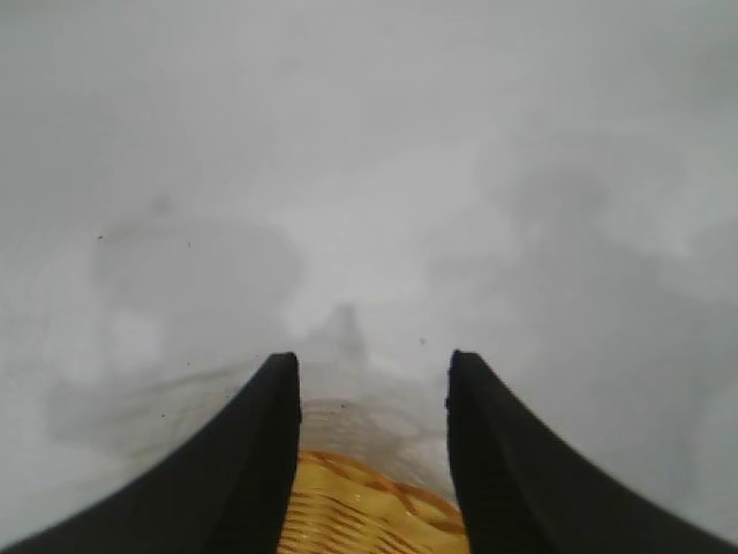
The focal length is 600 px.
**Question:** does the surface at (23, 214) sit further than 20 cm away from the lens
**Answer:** Yep.

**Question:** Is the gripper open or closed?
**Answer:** Open

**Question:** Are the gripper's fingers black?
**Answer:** Yes, they're black

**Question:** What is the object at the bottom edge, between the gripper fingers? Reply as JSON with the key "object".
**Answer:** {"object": "yellow woven basket"}

